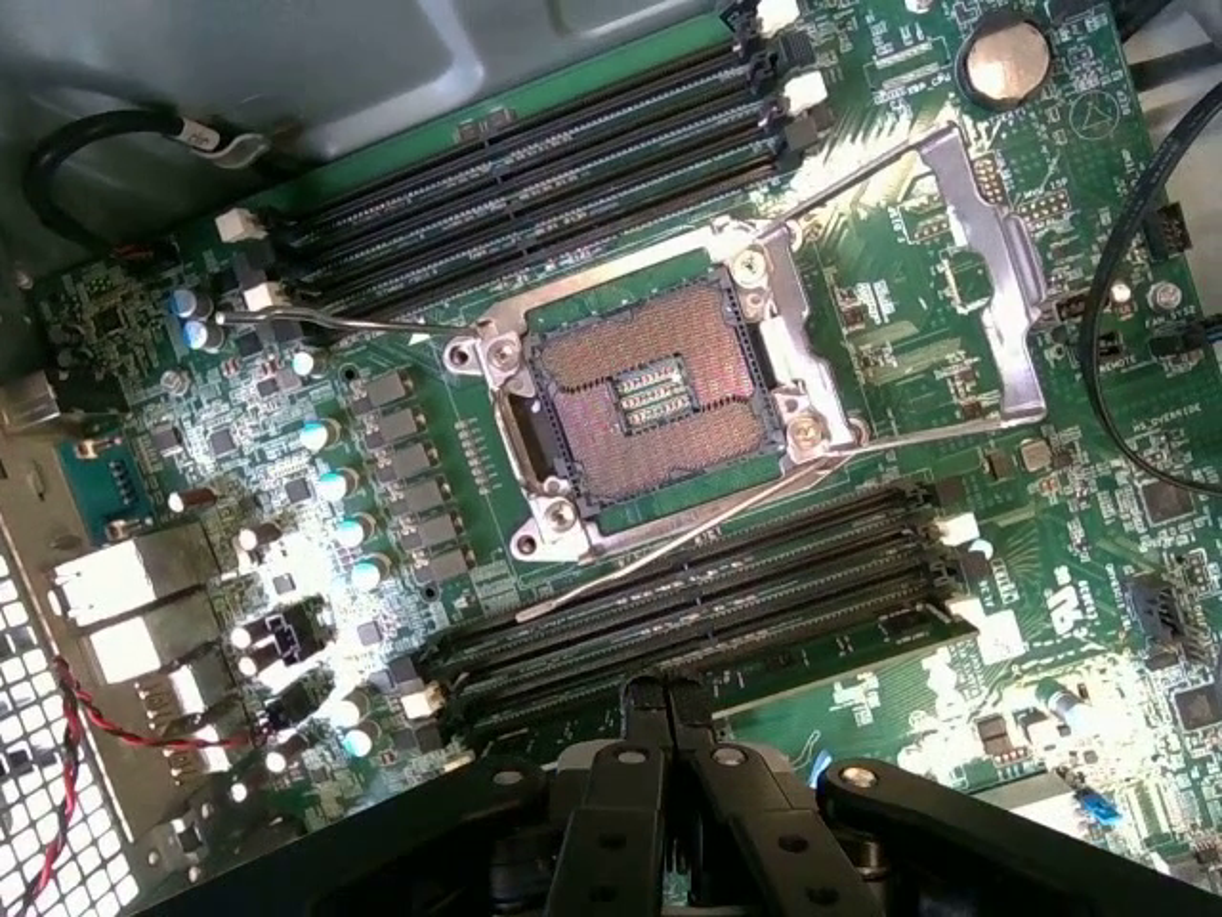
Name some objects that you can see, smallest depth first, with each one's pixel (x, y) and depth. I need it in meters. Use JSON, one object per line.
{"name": "black RAM slot", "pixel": [905, 497], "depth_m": 0.193}
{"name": "black RAM slot", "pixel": [659, 96], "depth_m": 0.198}
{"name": "black RAM slot", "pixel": [510, 199], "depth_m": 0.204}
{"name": "black RAM slot", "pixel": [566, 239], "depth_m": 0.205}
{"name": "cylindrical capacitor", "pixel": [306, 363], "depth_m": 0.206}
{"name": "cylindrical capacitor", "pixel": [186, 304], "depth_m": 0.207}
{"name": "cylindrical capacitor", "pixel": [316, 436], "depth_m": 0.208}
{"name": "cylindrical capacitor", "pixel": [249, 539], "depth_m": 0.208}
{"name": "cylindrical capacitor", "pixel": [182, 501], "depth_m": 0.208}
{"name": "cylindrical capacitor", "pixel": [335, 486], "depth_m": 0.208}
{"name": "cylindrical capacitor", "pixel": [199, 335], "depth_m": 0.209}
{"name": "cylindrical capacitor", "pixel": [354, 530], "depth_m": 0.209}
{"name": "cylindrical capacitor", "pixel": [243, 637], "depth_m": 0.210}
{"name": "cylindrical capacitor", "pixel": [369, 574], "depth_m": 0.210}
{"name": "cylindrical capacitor", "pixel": [256, 660], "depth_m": 0.211}
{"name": "cylindrical capacitor", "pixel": [281, 757], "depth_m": 0.213}
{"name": "cylindrical capacitor", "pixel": [354, 707], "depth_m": 0.213}
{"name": "cylindrical capacitor", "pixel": [359, 742], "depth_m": 0.214}
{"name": "green computer motherboard", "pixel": [365, 476], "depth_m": 0.215}

